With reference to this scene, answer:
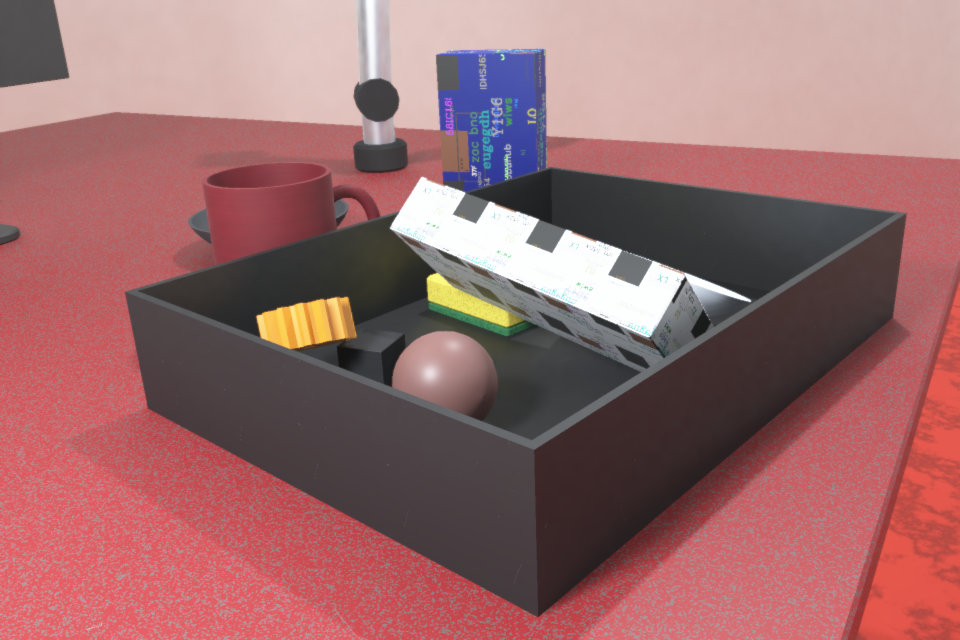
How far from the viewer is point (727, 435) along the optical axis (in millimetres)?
453

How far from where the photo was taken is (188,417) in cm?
50.8

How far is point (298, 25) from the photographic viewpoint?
2.820 metres

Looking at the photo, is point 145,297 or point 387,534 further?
point 145,297

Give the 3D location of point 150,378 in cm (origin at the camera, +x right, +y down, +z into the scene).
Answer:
(-19.4, 3.4, 52.6)

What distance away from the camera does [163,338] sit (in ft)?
1.637

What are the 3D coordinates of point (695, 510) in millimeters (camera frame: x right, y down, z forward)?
(100, 89, 416)

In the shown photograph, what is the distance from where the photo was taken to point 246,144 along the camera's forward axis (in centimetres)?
141.3

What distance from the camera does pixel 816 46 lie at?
374.1 centimetres

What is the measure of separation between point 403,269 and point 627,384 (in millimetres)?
329

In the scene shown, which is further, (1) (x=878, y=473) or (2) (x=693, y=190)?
(2) (x=693, y=190)

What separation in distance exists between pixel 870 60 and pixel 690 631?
4099 millimetres

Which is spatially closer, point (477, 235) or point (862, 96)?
point (477, 235)

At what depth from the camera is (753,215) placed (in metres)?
0.668

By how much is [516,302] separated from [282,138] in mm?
1001

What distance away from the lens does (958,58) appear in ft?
13.523

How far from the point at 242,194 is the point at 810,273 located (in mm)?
355
